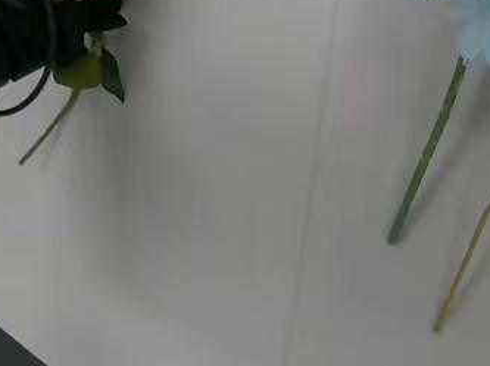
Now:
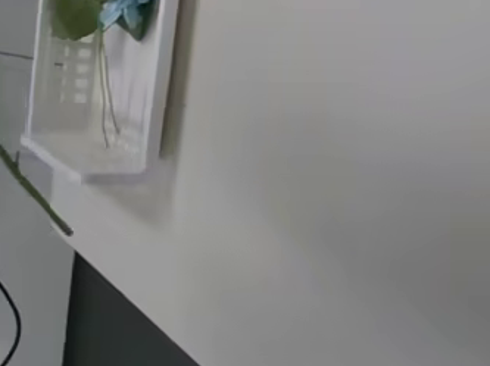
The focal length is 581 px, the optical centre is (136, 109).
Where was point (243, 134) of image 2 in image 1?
[49, 109]
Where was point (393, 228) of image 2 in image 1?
[181, 191]
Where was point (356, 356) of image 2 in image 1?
[155, 313]
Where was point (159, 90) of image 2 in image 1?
out of view
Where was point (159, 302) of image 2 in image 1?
out of view
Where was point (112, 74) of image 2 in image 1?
out of view
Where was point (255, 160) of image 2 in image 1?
[61, 135]
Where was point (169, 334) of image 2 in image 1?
out of view
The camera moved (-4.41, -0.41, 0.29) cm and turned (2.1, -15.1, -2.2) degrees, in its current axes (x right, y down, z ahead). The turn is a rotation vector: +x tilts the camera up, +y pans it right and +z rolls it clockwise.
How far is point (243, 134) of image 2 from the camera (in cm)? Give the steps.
In image 1: (49, 109)
Lens distortion: small
With the camera's turn undone = (49, 109) rotated by (-2.1, 15.1, 2.2) degrees = (203, 130)
Disparity in x = 203 − 243 = -40 px
Pixels from centre = 203 − 136 = 67 px
Depth = (focal length × move right − pixels from centre × move ahead) ÷ disparity = (581 × (-4.41) − 67 × 0.29) ÷ (-40) = (-2562.21 − 19.43) ÷ (-40) = -2581.64 ÷ (-40) = 64.5 cm
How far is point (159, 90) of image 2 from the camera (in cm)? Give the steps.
In image 1: out of view, so can't triangulate
Depth ≈ 74.2 cm
